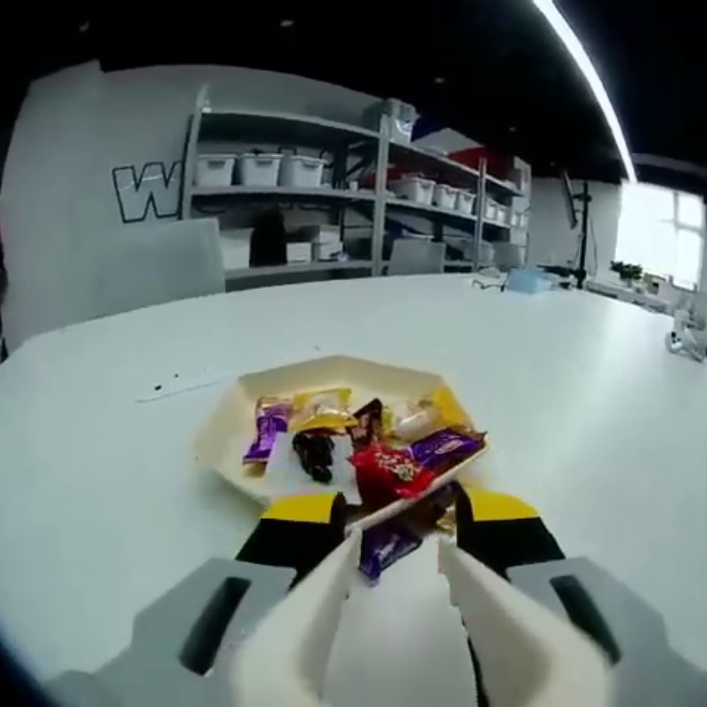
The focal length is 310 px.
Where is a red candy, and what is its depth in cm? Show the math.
Pixel: (388, 475)
Endpoints: (356, 482), (417, 463)
Span in pixels = sqrt((417 - 356)**2 + (482 - 463)**2) = 64 px
Actual span ~ 3.3 cm
Depth = focal length * actual span / span in pixels = 310 * 3.3 / 64 = 16.0 cm
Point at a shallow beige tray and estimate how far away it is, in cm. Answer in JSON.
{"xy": [221, 441], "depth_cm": 19.3}
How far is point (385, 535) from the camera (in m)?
0.14
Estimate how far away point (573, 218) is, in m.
1.55
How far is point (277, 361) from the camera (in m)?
0.38
